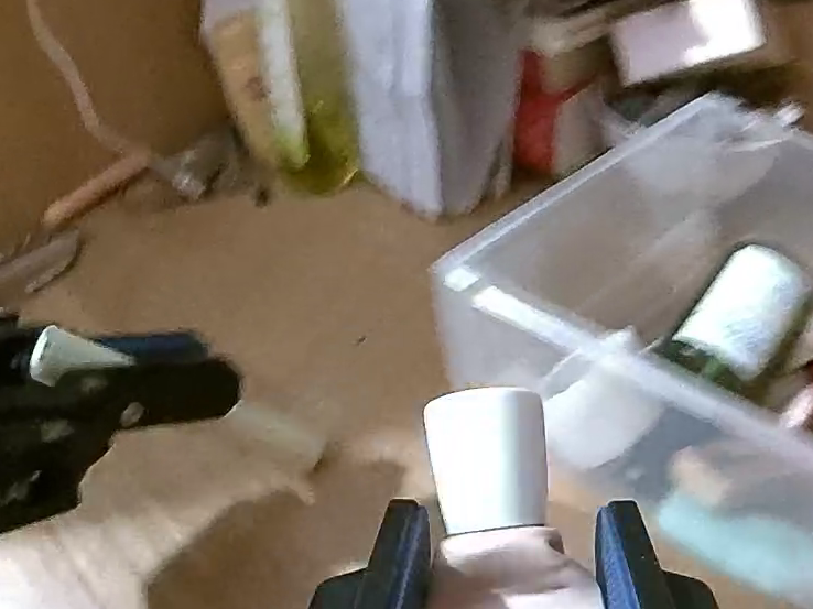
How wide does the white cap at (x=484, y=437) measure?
2.1 centimeters.
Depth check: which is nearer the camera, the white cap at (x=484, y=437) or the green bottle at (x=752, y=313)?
The white cap.
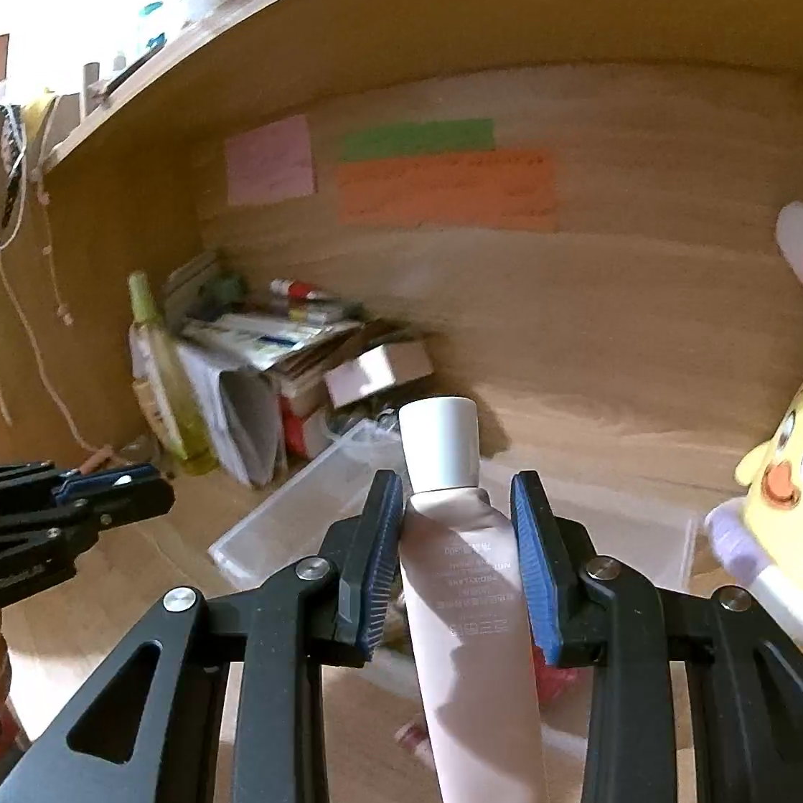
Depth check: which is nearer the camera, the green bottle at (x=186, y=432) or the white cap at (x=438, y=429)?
The white cap.
